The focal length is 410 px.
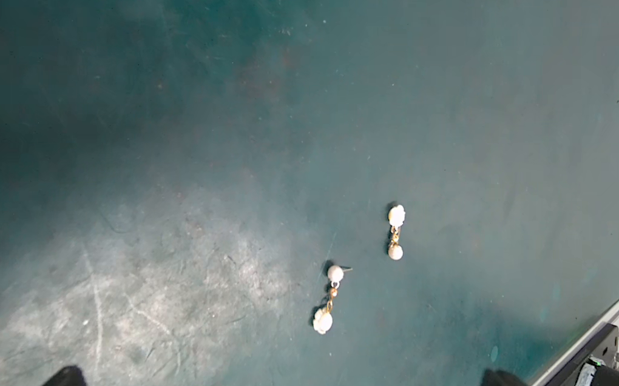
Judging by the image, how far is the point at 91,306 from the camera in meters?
0.141

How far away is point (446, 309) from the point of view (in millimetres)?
287

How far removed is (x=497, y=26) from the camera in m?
0.281

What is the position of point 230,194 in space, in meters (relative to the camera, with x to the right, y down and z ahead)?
(-0.033, 0.000, 0.169)

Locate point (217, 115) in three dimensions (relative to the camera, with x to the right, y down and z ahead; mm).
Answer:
(-37, -30, 160)

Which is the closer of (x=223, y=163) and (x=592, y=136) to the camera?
(x=223, y=163)

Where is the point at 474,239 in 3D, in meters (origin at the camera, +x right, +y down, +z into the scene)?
(0.116, 0.029, 0.299)

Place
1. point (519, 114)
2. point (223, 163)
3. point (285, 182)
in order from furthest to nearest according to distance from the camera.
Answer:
point (519, 114) > point (285, 182) > point (223, 163)

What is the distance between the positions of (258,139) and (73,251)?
0.080 m

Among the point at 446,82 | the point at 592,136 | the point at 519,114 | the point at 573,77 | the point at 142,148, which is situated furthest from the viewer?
the point at 592,136

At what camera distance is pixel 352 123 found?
0.682 feet

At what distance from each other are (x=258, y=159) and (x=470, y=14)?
0.579 feet

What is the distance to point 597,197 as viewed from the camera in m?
0.446

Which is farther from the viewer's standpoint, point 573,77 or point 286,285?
point 573,77

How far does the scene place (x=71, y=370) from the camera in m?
0.090

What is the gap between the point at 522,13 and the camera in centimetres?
30.1

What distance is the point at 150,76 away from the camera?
0.465 ft

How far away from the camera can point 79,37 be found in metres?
0.126

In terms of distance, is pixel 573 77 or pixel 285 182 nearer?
pixel 285 182

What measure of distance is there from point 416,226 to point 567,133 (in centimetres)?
21.9

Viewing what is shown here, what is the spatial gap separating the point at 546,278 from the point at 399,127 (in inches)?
9.92
